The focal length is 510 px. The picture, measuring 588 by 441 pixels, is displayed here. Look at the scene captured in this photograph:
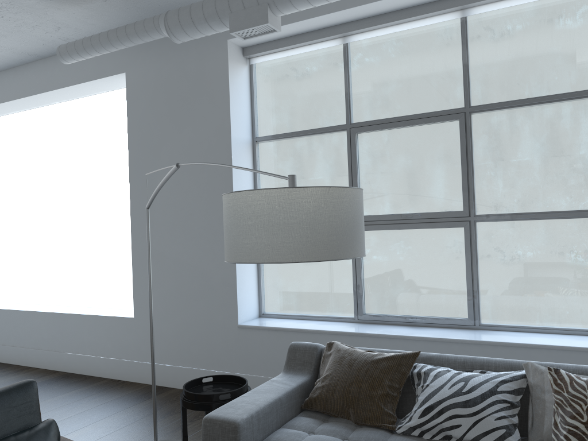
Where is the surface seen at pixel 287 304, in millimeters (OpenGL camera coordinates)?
(-200, -2533, -15440)

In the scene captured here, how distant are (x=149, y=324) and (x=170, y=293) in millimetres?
390

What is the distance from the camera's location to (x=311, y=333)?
3843 mm

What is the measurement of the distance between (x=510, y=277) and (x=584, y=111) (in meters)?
6.58

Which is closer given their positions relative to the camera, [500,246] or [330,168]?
[330,168]

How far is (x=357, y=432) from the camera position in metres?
2.36

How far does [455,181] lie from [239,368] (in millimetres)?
16364

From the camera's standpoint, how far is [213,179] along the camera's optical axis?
4.27 m

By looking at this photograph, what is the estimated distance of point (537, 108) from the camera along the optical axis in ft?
58.4

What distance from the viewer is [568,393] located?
2.03 metres

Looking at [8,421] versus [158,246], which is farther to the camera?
[158,246]

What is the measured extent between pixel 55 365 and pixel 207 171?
2.70 metres

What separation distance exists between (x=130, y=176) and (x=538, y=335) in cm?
360

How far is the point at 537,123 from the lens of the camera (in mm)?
18958

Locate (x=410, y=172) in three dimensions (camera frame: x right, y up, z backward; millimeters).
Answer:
(4077, 1681, -17854)

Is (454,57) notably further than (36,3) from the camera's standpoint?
Yes

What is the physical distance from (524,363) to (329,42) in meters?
2.83

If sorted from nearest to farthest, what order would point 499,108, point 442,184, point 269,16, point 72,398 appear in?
1. point 269,16
2. point 499,108
3. point 72,398
4. point 442,184

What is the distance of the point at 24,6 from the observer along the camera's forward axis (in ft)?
13.4

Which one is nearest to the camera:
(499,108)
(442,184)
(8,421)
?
(8,421)

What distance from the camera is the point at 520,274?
18829 millimetres

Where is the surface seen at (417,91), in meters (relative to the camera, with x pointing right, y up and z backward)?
(4.59, 4.78, -18.90)

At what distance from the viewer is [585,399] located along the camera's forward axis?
1.97 m
